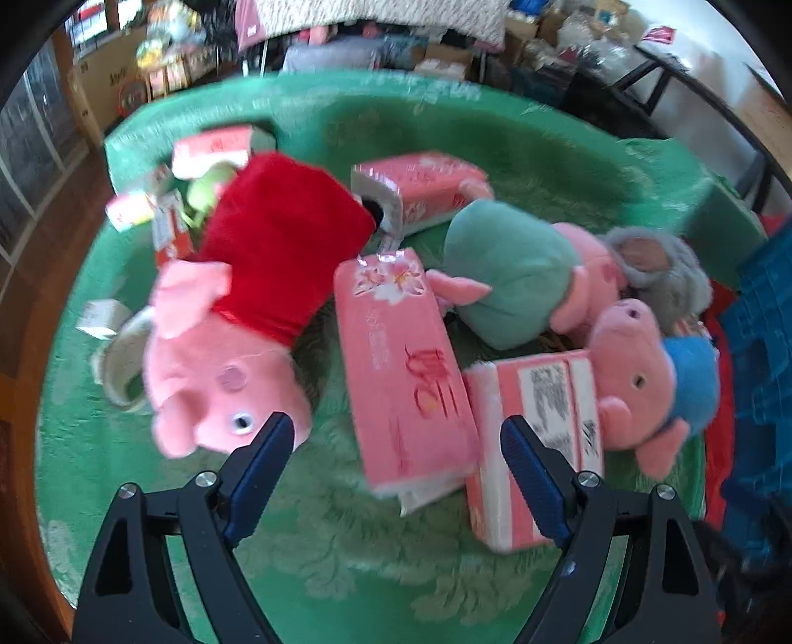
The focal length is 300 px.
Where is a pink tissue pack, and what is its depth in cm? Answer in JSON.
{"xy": [401, 367], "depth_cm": 12.5}
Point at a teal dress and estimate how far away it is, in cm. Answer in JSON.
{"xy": [516, 281], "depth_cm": 17.4}
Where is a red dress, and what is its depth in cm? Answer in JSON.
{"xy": [238, 317], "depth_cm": 14.7}
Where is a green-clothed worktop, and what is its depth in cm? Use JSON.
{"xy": [318, 555], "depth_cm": 16.0}
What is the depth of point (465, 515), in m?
0.179
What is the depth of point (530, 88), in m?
1.034
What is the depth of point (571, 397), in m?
0.156
